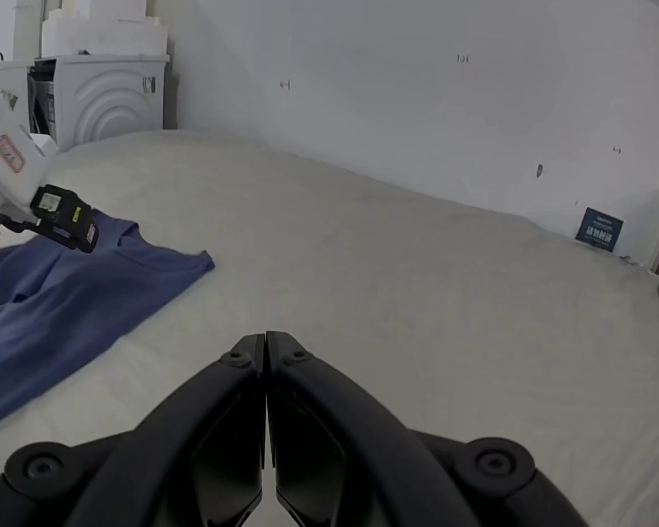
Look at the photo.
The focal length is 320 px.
How far does the spot at (53, 347) lie from the point of view of this shot? Use cm.
Answer:
~25.6 centimetres
distance camera the spot at (338, 43)
Use cm.
Answer:
~94.3 centimetres
How far from the spot at (338, 43) is the spot at (53, 347)? Use cm.
Answer:
~116.8 centimetres
At what distance from the camera does the spot at (493, 371) appear? Use cm.
Answer:
~39.6 centimetres
Measure the straight-line distance from the spot at (446, 37) to the spot at (173, 287). Use cm.
Answer:
~104.5 centimetres
